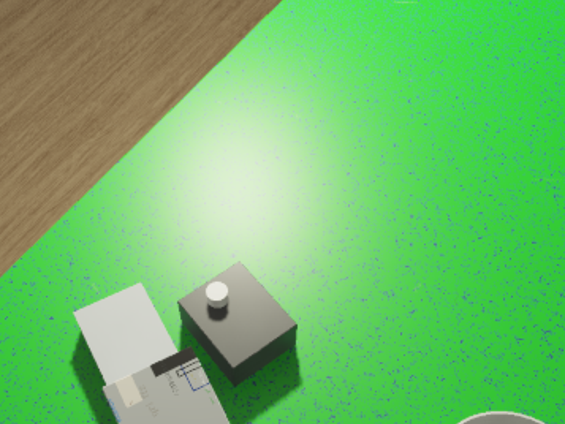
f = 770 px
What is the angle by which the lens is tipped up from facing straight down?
37°
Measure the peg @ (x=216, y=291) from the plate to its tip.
0.4 in
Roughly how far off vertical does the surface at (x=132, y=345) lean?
90°
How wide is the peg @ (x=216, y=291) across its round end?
0.5 in
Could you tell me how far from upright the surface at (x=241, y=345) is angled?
90°
